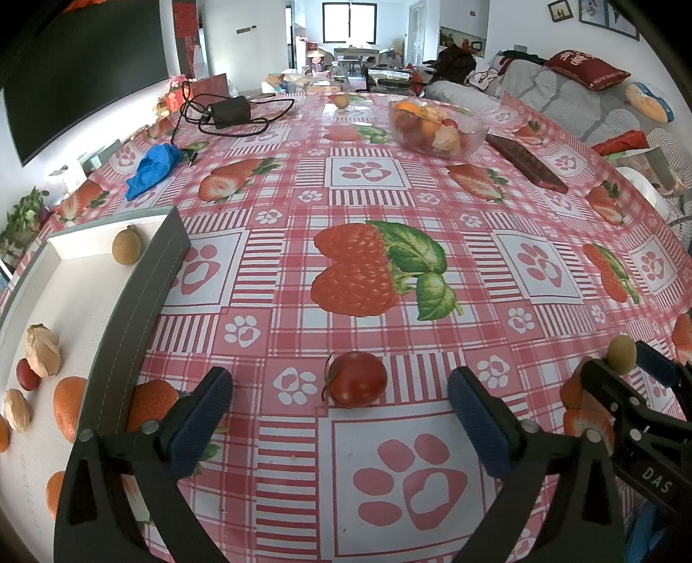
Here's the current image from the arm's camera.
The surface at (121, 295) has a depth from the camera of 0.098 m.
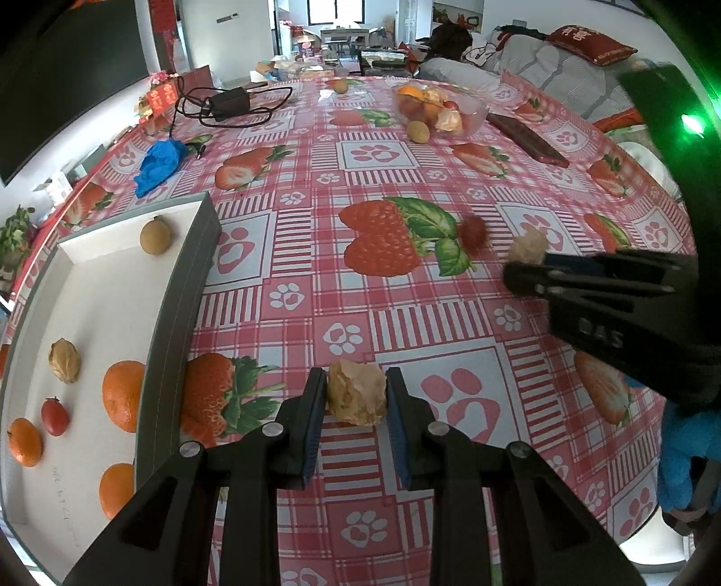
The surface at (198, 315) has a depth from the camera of 0.148 m.
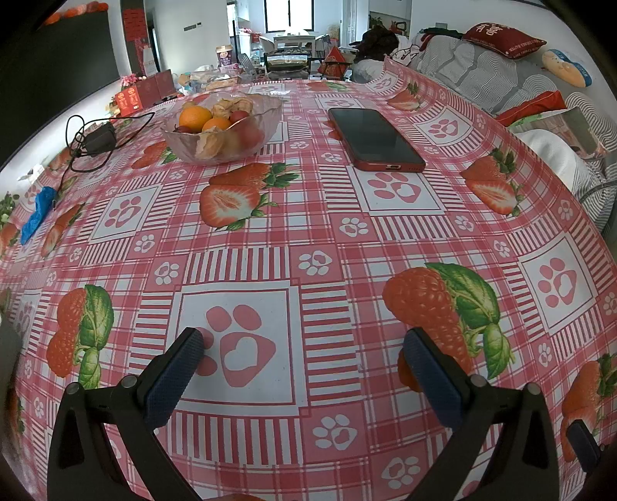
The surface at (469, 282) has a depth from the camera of 0.128 m.
